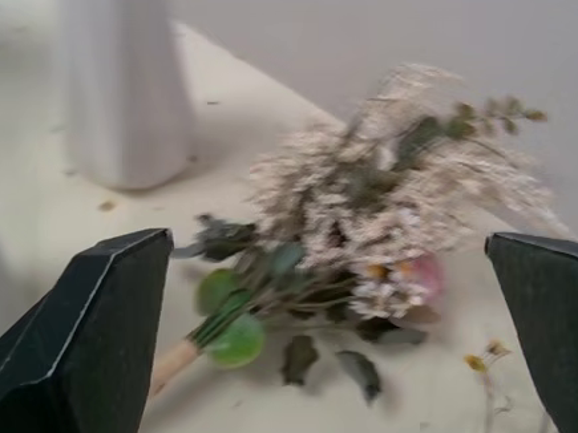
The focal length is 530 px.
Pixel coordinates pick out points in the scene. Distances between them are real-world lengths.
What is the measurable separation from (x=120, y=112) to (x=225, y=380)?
151 mm

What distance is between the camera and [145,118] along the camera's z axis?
0.950 feet

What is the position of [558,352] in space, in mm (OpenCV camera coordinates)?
(42, 21, 82)

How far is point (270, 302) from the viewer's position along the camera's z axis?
0.235 metres

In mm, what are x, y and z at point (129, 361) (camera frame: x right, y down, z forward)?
(-24, 22, 79)

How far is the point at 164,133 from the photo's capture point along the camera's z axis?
0.300m

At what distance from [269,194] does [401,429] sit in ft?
0.396

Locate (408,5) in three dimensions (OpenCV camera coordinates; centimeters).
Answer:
(12.3, -21.8, 53.1)

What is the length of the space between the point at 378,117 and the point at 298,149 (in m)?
0.044

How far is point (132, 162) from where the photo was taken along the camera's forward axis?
29.9 centimetres

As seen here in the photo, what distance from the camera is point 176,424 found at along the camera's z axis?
220 millimetres

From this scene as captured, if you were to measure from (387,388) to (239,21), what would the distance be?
34.5cm

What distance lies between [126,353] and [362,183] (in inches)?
6.96

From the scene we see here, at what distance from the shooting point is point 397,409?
23.9cm

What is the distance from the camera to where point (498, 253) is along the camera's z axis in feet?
0.340

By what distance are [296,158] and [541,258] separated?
7.03 inches

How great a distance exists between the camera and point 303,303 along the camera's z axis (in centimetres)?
24.1

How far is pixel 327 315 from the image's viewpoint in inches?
9.89
